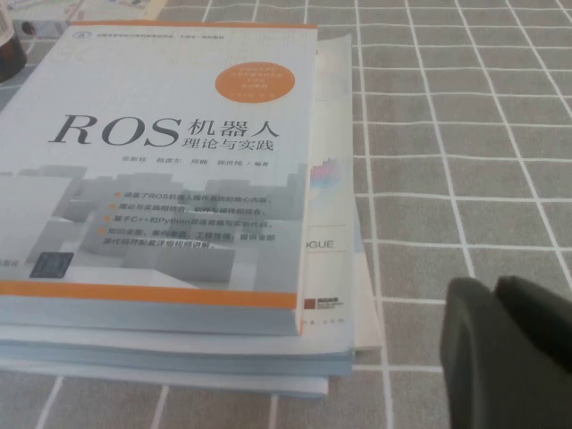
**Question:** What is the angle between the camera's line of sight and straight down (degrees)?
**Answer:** approximately 47 deg

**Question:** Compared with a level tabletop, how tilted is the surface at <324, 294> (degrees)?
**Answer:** approximately 2 deg

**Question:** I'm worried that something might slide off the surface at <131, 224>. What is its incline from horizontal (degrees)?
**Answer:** approximately 1 deg

